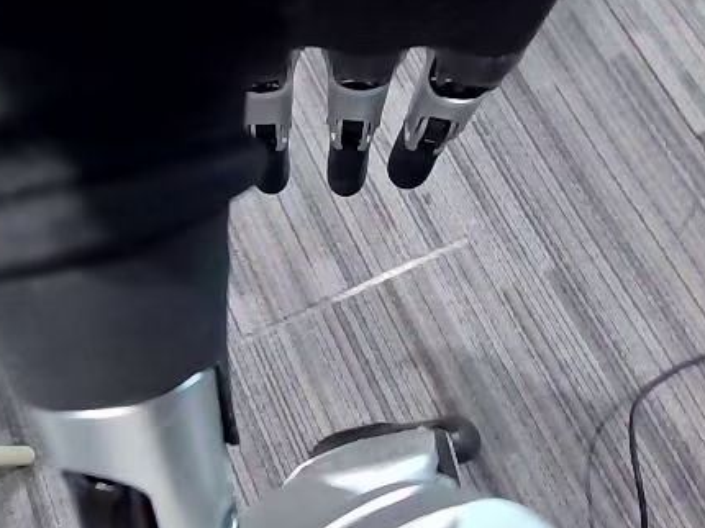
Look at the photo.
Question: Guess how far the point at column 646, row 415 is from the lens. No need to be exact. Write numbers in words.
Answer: sixty centimetres

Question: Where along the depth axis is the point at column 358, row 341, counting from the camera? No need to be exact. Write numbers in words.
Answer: sixty centimetres

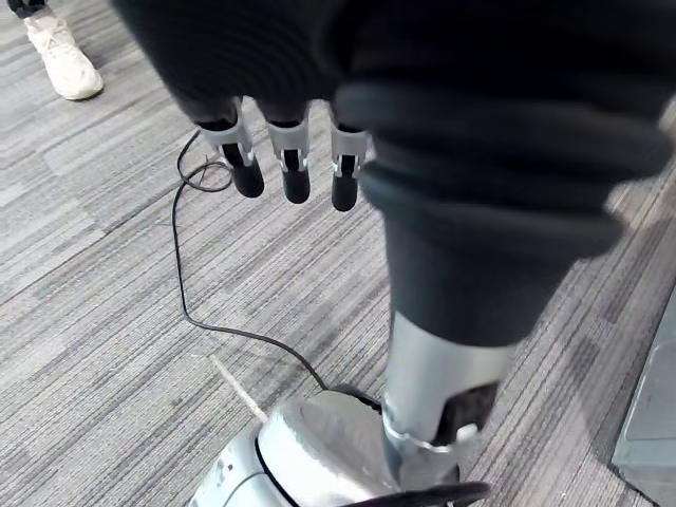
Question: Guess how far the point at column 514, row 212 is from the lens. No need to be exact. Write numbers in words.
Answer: seven centimetres

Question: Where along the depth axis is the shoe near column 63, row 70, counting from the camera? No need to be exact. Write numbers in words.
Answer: seventy-two centimetres

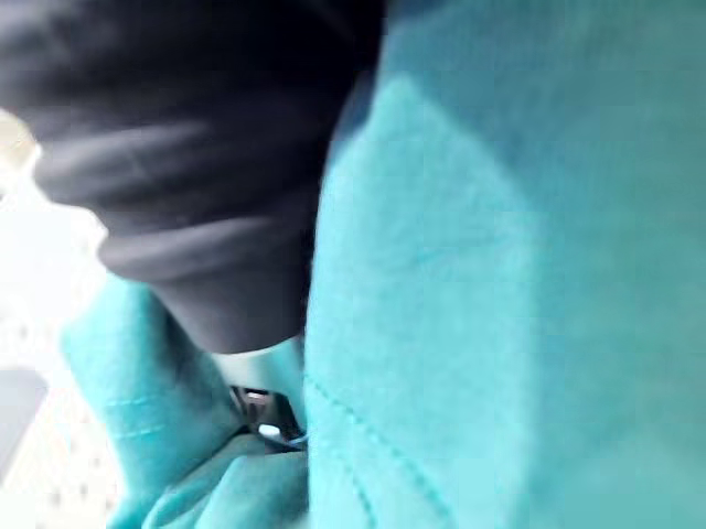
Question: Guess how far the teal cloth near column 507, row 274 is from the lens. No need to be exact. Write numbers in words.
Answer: four centimetres

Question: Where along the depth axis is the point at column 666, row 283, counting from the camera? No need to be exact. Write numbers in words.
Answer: four centimetres

